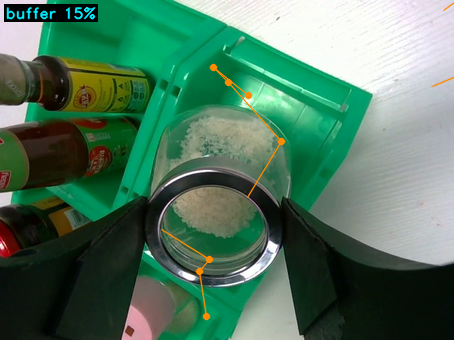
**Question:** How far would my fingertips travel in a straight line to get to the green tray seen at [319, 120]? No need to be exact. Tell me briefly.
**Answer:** From the end effector fingertips to the green tray seen at [319, 120] it is 5 in.

